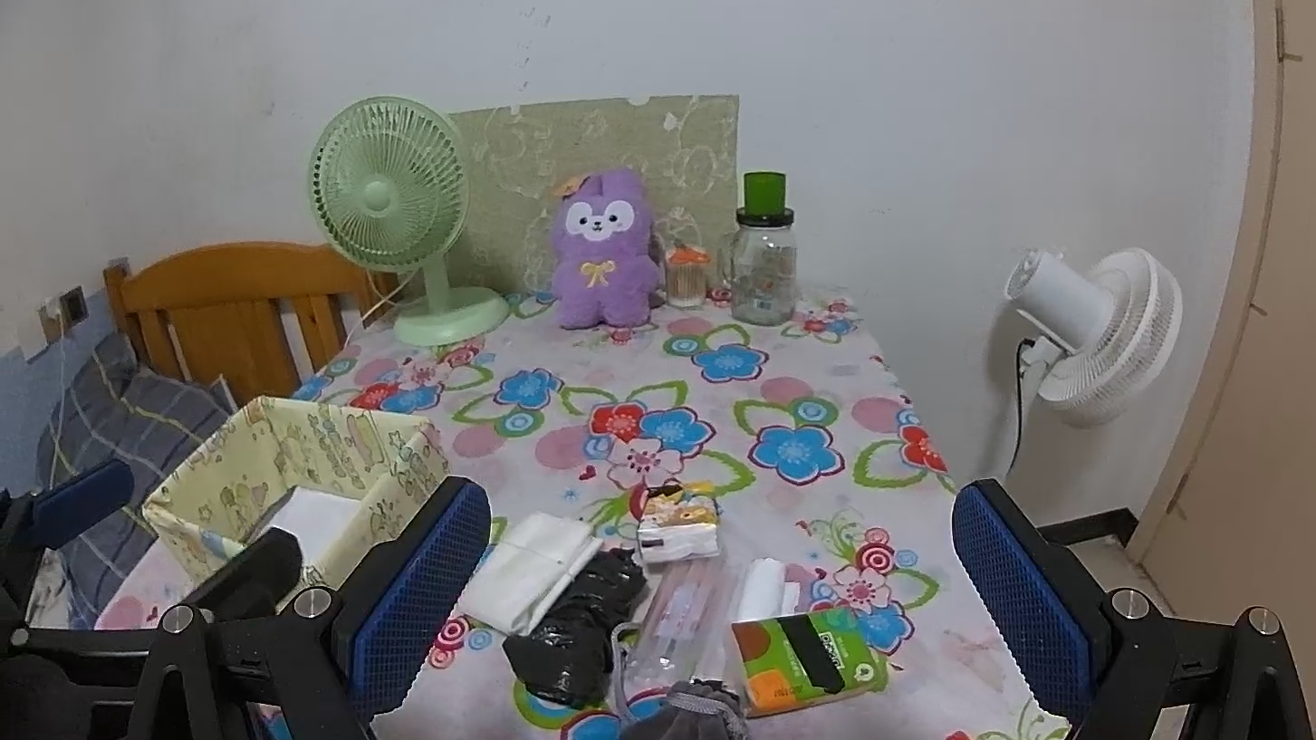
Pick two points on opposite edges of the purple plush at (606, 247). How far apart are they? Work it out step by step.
Actual span ~ 12.6 cm
Edge pixels: (554, 249), (649, 246)
Span in the image = sqrt((649 - 554)**2 + (249 - 246)**2) = 95 px
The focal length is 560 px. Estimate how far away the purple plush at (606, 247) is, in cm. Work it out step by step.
Distance from the camera = focal length * actual span / span in the image = 560 * 12.6 / 95 = 74.3 cm
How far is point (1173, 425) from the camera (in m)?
1.002
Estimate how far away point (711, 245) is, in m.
0.816
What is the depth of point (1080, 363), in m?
0.684
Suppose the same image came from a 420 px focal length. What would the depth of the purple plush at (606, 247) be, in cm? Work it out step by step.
Distance from the camera = focal length * actual span / span in the image = 420 * 12.6 / 95 = 55.7 cm
